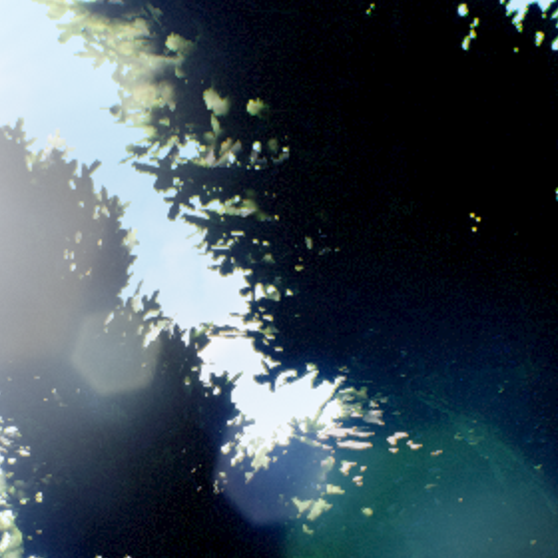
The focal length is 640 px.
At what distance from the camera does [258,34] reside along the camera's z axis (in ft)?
21.6

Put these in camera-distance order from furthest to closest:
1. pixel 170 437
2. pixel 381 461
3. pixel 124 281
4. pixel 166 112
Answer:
pixel 124 281
pixel 170 437
pixel 166 112
pixel 381 461

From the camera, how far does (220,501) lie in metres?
8.44

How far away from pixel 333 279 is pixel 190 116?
2.53 metres

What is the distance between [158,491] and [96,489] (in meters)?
0.80

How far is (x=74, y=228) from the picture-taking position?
355 inches

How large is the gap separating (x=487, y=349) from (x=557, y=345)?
0.70m

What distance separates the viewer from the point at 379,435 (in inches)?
189

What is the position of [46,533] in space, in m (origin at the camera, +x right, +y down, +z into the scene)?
(-2.84, 3.10, 7.12)

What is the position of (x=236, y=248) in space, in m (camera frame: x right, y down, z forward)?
(-0.41, -0.24, 5.82)

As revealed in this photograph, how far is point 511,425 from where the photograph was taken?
4.54 m

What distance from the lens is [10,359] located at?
28.3 feet

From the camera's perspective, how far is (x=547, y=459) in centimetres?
498

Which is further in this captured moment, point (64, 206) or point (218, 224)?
point (64, 206)

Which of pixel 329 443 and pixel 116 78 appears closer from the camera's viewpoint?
pixel 329 443

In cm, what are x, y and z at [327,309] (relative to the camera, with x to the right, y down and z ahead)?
(38, 29, 547)

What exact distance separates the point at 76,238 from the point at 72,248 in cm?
99

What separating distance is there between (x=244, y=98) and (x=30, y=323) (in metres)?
4.45

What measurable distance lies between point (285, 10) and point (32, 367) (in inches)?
213

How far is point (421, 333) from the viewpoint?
5640 mm

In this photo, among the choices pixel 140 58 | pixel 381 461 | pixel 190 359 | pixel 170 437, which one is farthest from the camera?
pixel 170 437

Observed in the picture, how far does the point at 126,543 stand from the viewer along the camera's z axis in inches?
288

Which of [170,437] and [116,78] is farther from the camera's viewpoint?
[170,437]
